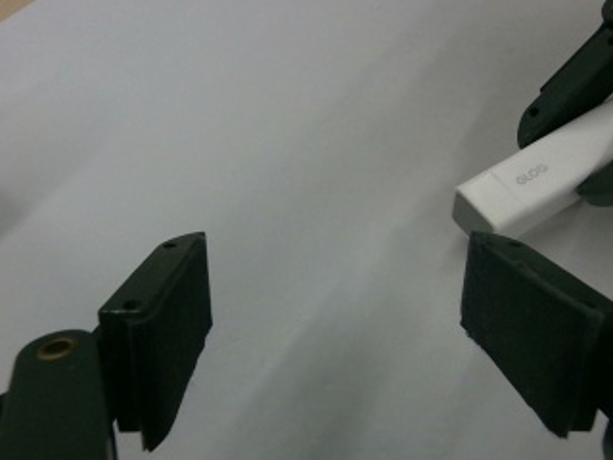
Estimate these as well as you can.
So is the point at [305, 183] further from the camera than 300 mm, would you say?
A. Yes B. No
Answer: B
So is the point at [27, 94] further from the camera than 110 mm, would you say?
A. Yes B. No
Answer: A
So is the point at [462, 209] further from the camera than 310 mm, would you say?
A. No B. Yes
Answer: A
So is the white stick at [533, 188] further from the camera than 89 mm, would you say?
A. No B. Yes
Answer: B
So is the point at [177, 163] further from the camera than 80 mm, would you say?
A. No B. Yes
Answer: B
